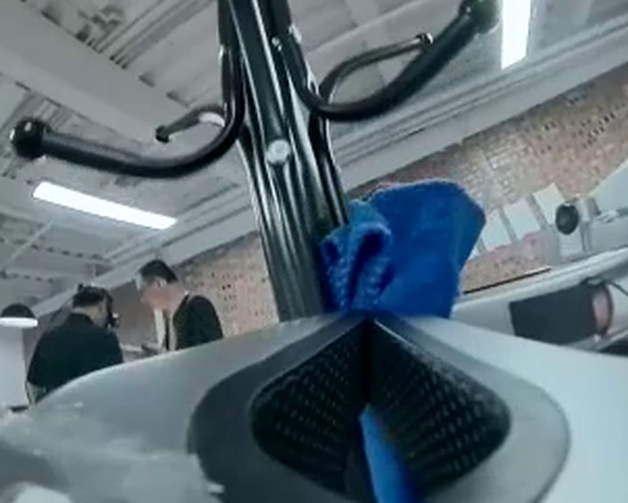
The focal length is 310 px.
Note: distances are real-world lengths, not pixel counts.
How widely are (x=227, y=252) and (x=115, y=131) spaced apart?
1732 mm

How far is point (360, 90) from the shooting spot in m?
2.41

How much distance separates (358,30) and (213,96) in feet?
4.17

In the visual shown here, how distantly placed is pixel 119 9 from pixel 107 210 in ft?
4.77

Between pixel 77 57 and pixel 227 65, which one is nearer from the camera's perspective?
pixel 227 65

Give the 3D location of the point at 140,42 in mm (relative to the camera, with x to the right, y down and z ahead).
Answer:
(-1110, -1169, 1521)

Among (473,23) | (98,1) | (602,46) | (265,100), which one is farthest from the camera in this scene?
(602,46)

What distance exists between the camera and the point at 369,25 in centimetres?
135.3

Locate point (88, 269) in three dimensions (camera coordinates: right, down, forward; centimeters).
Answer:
(-319.5, 40.9, 422.0)

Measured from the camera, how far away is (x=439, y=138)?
2.61 metres

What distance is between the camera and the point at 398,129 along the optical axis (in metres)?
2.48

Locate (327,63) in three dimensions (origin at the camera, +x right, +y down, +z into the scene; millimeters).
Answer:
(68, -1366, 2015)

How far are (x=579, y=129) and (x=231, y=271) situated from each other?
12.376 ft

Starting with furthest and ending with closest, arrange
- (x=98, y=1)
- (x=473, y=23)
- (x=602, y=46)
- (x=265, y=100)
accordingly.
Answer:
1. (x=602, y=46)
2. (x=98, y=1)
3. (x=265, y=100)
4. (x=473, y=23)

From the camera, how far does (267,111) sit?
0.491 feet

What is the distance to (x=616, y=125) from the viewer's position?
1909 mm

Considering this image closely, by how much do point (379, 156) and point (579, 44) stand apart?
2167 millimetres

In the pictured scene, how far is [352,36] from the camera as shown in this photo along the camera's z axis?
54.75 inches

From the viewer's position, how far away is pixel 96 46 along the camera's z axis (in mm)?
1460

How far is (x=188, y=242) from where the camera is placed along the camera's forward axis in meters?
3.81

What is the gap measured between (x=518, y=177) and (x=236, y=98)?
9.382 feet

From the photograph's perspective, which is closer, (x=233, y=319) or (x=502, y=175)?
(x=502, y=175)

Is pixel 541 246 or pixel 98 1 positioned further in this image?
pixel 541 246
